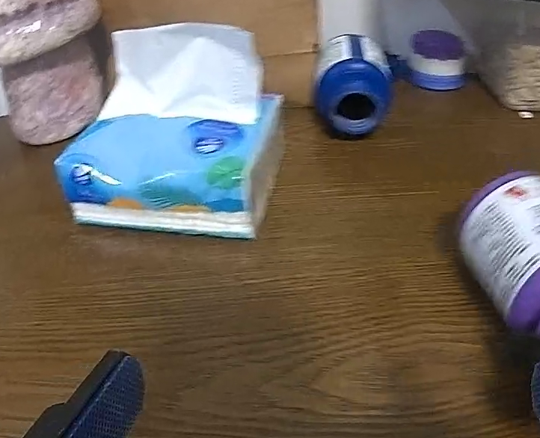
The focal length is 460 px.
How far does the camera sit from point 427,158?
0.342 metres

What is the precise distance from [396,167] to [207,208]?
150mm

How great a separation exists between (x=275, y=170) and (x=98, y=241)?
0.136 m

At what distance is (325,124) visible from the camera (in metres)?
0.389

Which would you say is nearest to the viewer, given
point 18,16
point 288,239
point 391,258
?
point 391,258

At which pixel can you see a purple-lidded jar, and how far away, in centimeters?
(439, 59), 41.2 centimeters

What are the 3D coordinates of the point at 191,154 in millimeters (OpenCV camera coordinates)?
(-47, -38, 268)

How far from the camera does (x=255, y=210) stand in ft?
0.932

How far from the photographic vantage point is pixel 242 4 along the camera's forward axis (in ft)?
1.188

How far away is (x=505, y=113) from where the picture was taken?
1.274ft

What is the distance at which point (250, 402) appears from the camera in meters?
0.208

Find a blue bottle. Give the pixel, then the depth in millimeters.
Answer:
[351, 87], 331 millimeters

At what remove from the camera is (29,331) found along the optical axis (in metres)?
0.248

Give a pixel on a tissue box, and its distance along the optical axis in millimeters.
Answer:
(176, 173), 264 millimeters

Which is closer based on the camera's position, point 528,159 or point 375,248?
point 375,248

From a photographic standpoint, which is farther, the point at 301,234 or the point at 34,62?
the point at 34,62

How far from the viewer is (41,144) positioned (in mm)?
415

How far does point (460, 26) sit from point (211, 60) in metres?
0.303

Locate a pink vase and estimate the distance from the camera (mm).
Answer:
[30,8], 319 mm

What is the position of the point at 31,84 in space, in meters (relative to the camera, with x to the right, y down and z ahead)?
(-0.223, -0.121, 0.371)

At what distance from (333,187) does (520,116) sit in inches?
8.53
